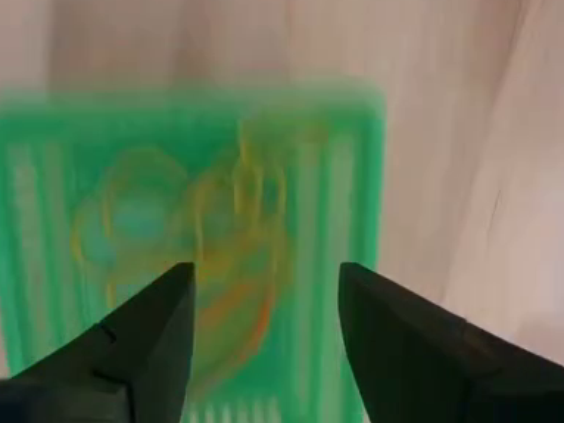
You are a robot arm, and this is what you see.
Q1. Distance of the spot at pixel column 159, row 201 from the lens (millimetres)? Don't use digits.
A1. One hundred eighty-eight millimetres

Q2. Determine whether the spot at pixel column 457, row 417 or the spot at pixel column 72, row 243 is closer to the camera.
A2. The spot at pixel column 457, row 417

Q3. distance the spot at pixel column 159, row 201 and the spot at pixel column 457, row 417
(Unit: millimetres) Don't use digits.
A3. One hundred forty-four millimetres

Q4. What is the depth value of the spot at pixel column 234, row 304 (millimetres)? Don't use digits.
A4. Two hundred eight millimetres

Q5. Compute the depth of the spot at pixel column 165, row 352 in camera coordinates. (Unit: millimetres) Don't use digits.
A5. Seventy-two millimetres

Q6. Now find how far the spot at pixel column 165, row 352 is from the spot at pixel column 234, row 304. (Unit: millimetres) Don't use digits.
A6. One hundred thirty-eight millimetres

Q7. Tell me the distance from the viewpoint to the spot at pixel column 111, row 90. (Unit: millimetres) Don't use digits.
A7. One hundred seventy-six millimetres

